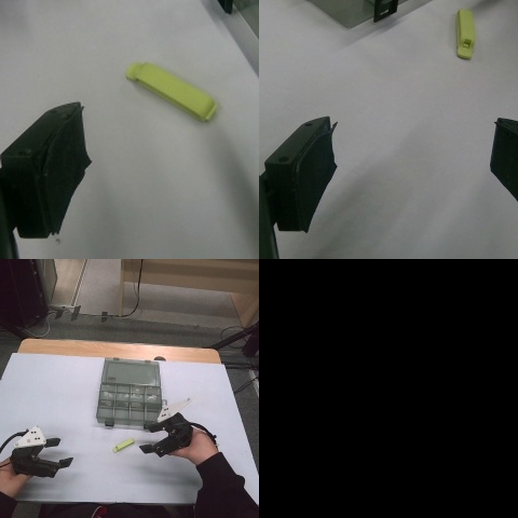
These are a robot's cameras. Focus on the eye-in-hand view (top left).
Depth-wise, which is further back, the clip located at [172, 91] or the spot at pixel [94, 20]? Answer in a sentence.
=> The farther one is the spot at pixel [94, 20].
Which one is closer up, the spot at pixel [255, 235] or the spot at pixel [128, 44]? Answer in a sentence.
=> The spot at pixel [255, 235] is the nearer one.
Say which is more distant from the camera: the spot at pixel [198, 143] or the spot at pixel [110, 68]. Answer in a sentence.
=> The farther one is the spot at pixel [110, 68].
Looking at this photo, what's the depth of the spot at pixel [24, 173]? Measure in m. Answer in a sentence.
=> I'd estimate 0.071 meters.
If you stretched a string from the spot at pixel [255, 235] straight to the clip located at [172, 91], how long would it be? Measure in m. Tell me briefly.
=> Around 0.091 meters.
